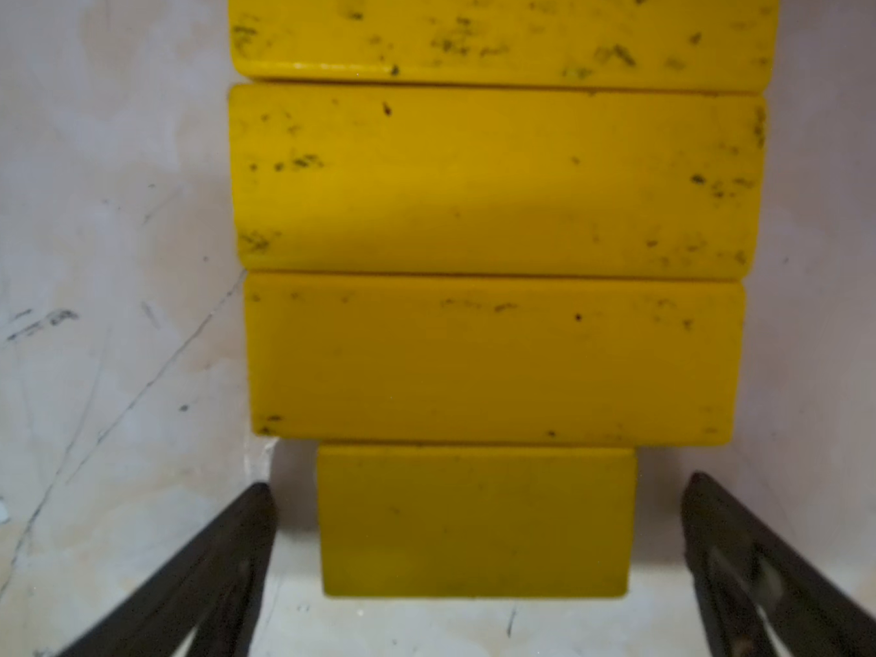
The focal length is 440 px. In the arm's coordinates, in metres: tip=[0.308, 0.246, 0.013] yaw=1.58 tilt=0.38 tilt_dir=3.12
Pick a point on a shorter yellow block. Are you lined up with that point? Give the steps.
Shorter yellow block: at (475, 521)
Going straight down, the gripper lands at: (469, 516)
Gap right in the image ≈ 0.001 m
Gap up in the image ≈ 0.005 m
Image right, in the arm's axes = (cos(yaw), sin(yaw)) = (cos(1.58), sin(1.58)) = (-0.009, 1.000)
Image up, in the arm's axes = (-sin(yaw), cos(yaw)) = (-1.000, -0.009)
Move = gap right * image right + gap up * image up = 0.001 * (-0.009, 1.000) + 0.005 * (-1.000, -0.009) = (-0.005, 0.001) m
Goal = tip + move = (0.308, 0.246) + (-0.005, 0.001) = (0.303, 0.247) m
Distance to move = sqrt((-0.005)^2 + 0.001^2) = 0.005 m
Lined up (within 0.02 m)? 0.005 < 0.02, so yes
